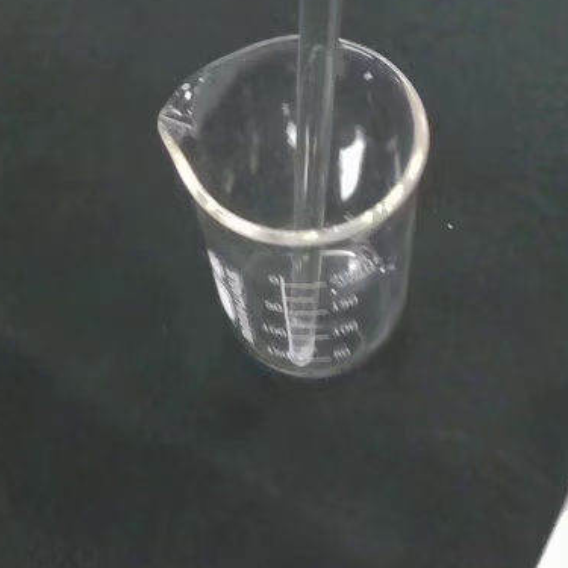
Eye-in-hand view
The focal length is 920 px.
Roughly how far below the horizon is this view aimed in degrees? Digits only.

62

